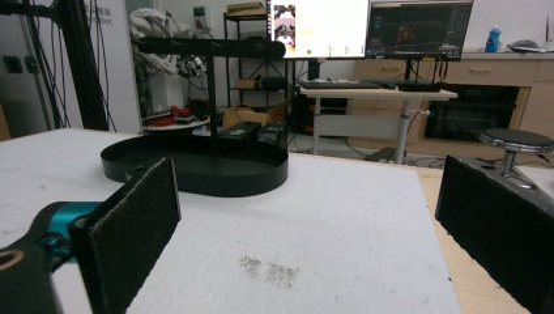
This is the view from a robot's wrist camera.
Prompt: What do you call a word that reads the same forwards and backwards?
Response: A word that reads the same both ways is called a palindrome.

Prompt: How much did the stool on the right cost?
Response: I can't tell that from the picture.

Prompt: Next: point column 218, row 166 or the tray @ column 216, row 179, which is closer to the camera?
Response: tray @ column 216, row 179

Prompt: What's the depth to point column 183, row 87 in feet? Leave out the unit.
Response: 10.8

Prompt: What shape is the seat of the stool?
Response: Round.

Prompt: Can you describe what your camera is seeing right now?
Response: A white tabletop with a black stand on it is seen between two dark gripper fingers, with monitors, a desk, shelves and a stool in the room behind.

